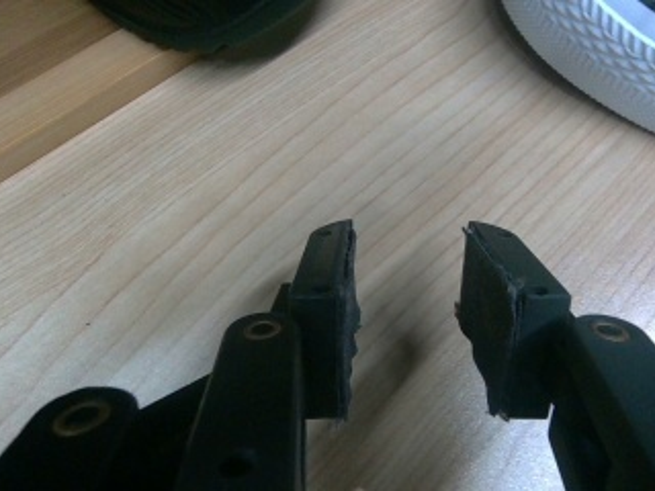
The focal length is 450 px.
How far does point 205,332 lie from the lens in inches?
5.18

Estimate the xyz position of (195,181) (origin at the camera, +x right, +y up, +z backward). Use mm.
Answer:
(-43, 21, -151)

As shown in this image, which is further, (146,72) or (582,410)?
(146,72)

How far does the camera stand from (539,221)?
0.133 metres

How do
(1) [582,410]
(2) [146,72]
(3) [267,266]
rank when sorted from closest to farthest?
1. (1) [582,410]
2. (3) [267,266]
3. (2) [146,72]

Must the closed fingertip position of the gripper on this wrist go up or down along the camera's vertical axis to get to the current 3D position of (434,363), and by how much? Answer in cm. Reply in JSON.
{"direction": "down", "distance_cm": 2.5}

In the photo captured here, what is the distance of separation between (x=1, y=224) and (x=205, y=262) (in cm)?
7.0

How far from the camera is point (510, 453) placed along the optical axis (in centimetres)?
11.1

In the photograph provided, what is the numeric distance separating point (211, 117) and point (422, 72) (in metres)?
0.077

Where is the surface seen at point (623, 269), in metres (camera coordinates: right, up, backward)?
(0.088, -0.007, -0.125)

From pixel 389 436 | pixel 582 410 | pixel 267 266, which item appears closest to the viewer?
pixel 582 410

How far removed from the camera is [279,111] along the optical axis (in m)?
0.158

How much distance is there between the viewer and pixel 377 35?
0.545 feet

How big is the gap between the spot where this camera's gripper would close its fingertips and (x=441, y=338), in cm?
2.5

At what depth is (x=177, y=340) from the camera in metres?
0.132

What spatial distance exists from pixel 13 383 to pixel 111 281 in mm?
37

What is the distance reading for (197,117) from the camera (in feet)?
0.525

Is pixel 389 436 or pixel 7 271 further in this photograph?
pixel 7 271

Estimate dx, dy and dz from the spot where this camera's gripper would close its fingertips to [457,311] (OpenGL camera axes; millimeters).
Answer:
(16, -11, -10)

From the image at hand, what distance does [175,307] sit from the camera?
13.5 cm

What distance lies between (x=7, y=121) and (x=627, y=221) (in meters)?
0.201

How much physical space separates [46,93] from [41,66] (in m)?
0.019

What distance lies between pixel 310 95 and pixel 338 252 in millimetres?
91

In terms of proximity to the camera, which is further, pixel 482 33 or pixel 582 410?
pixel 482 33

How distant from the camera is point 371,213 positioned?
140 millimetres

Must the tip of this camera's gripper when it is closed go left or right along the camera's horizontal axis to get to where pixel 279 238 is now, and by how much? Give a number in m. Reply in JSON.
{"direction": "left", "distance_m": 0.035}

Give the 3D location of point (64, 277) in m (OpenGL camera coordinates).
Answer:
(-0.080, -0.010, -0.143)
